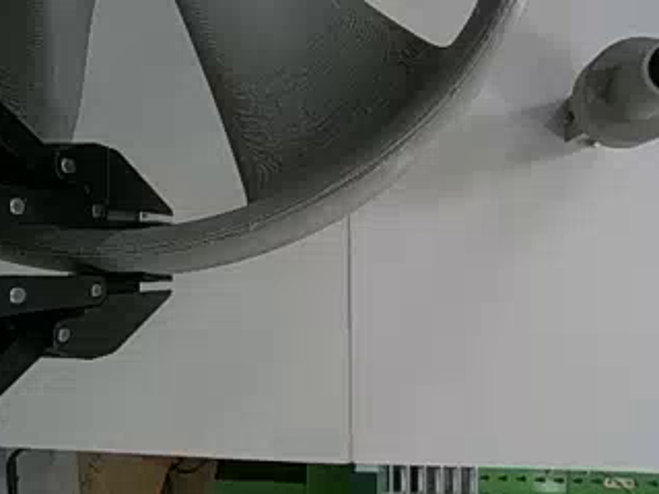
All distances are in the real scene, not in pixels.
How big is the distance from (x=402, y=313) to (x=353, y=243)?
0.074 meters

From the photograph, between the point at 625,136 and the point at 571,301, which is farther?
the point at 571,301

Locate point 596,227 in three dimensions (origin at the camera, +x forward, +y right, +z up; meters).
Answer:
(0.357, 0.221, 0.016)

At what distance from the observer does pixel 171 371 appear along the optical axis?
0.409 meters

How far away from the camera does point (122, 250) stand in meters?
0.117

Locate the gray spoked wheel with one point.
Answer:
(293,225)

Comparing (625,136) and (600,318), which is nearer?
(625,136)

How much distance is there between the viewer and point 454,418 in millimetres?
374

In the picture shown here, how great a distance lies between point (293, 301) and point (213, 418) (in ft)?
0.428

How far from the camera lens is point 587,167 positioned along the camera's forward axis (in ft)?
1.173

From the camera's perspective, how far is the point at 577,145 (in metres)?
0.358

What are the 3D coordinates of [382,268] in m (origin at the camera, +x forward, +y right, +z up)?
(0.382, 0.046, -0.019)

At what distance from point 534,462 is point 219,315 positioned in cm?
30.0

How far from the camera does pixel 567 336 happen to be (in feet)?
1.183

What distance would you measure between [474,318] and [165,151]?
0.310 metres

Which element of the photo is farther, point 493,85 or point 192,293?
point 192,293

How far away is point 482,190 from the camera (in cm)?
36.9

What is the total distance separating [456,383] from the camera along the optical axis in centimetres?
37.4
